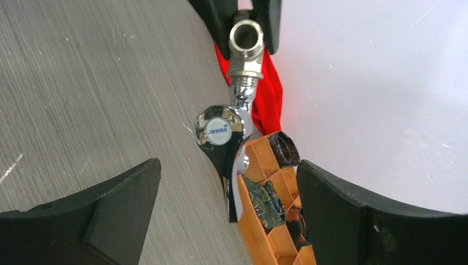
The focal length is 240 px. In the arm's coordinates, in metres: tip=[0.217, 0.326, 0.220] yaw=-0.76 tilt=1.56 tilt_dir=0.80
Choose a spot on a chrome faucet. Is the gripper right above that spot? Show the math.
Chrome faucet: pixel (223, 126)
Spot straight below the gripper: (226, 164)
Gap right in the picture ≈ -0.023 m
Gap up in the picture ≈ 0.006 m
Picture right, in the arm's axes = (cos(yaw), sin(yaw)) = (cos(-0.76), sin(-0.76)) = (0.725, -0.689)
Picture up, in the arm's axes = (-sin(yaw), cos(yaw)) = (0.689, 0.725)
Move = gap right * picture right + gap up * picture up = -0.023 * (0.725, -0.689) + 0.006 * (0.689, 0.725) = (-0.013, 0.020) m
New position = tip + move = (0.217, 0.326) + (-0.013, 0.020) = (0.204, 0.346) m
Distance to move = sqrt((-0.013)^2 + 0.020^2) = 0.024 m
Lined up (within 0.02 m)? 0.024 >= 0.02, so no
